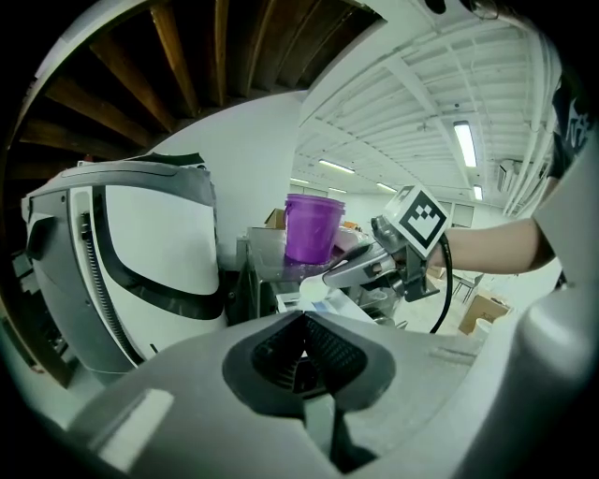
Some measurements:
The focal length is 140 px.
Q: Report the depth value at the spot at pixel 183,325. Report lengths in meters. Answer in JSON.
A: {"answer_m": 0.30}
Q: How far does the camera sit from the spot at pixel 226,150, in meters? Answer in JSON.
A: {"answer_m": 1.22}
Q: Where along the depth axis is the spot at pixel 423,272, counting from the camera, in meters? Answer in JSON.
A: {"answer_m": 0.14}
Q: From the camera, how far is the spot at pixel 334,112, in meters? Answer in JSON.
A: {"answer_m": 1.73}
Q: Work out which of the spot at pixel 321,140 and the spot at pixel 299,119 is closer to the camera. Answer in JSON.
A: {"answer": "spot at pixel 299,119"}
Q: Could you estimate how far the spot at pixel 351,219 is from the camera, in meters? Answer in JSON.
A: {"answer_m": 6.27}
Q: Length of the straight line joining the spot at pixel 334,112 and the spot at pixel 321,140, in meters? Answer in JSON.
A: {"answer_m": 1.04}
